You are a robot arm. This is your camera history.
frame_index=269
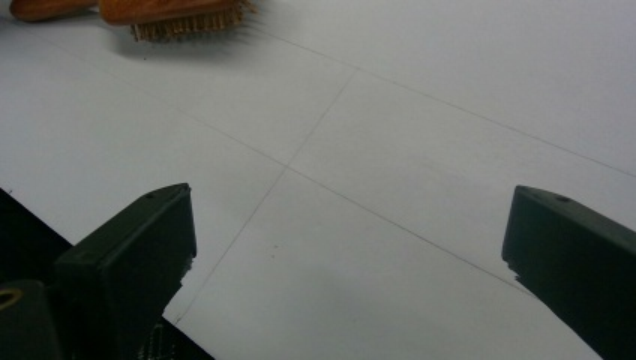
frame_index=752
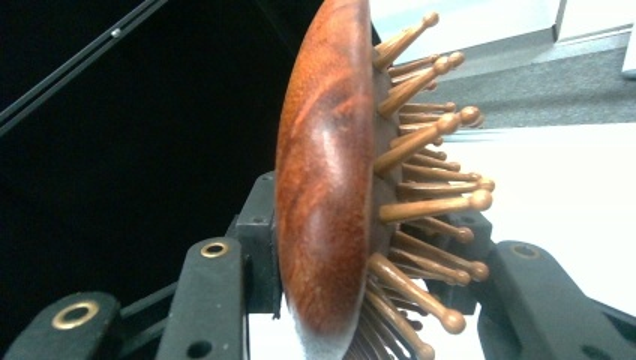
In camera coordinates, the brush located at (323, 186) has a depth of 6.0 cm.
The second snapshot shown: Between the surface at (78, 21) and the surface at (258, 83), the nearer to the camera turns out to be the surface at (78, 21).
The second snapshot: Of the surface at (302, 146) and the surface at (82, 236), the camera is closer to the surface at (302, 146).
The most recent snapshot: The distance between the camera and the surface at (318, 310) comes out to 6.2 cm.
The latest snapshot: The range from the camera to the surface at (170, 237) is 119.8 cm.
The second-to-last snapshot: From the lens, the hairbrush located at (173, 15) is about 22.3 cm away.
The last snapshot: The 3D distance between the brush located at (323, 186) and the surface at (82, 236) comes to 122.5 cm.
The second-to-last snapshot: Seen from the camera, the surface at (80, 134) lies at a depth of 23.4 cm.
